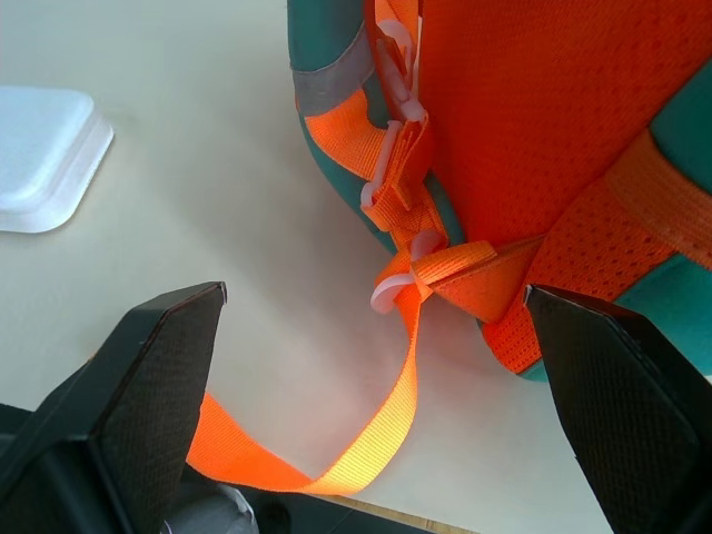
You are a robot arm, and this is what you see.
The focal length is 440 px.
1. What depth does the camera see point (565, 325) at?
Estimated at 3.3 inches.
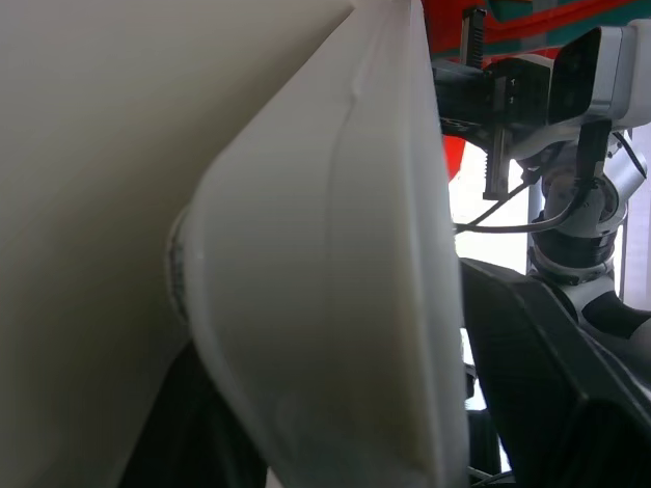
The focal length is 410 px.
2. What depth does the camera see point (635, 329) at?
Estimated at 12.4 inches.
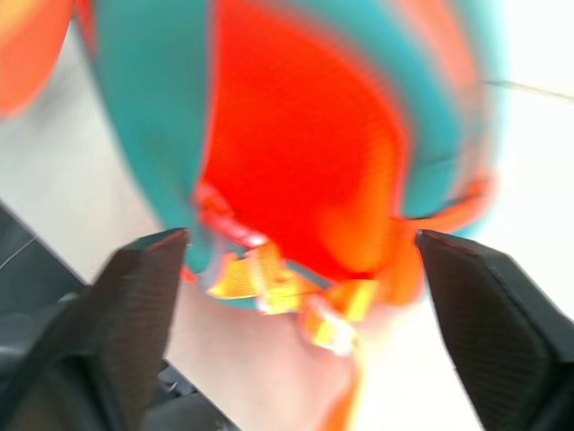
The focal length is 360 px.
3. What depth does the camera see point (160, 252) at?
Estimated at 3.2 inches.
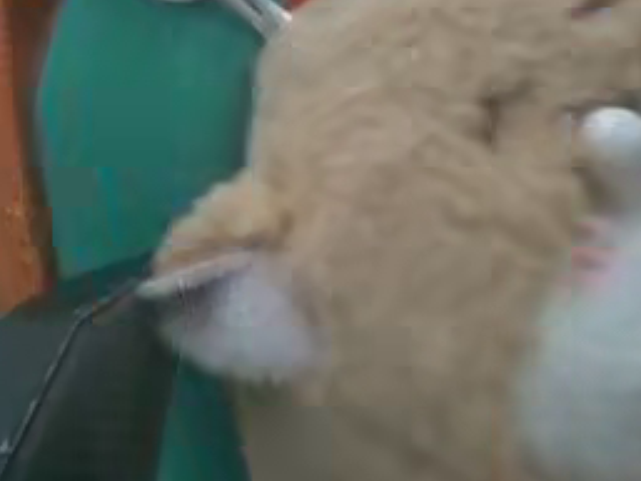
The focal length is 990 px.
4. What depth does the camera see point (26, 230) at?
Estimated at 4.4 inches.
